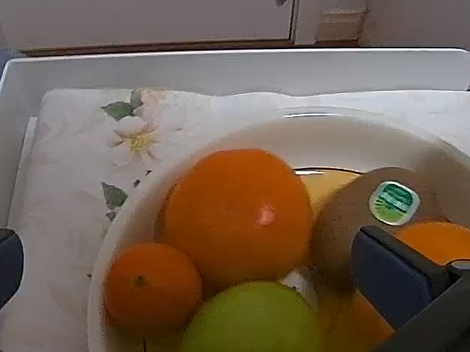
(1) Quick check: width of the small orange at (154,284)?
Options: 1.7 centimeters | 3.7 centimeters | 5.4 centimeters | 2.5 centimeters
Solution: 3.7 centimeters
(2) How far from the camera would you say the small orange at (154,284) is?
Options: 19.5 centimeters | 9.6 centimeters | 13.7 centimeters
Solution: 19.5 centimeters
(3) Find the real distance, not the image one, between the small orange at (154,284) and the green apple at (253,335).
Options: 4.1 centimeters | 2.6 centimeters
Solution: 4.1 centimeters
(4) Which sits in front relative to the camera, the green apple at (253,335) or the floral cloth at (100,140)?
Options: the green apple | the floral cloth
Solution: the green apple
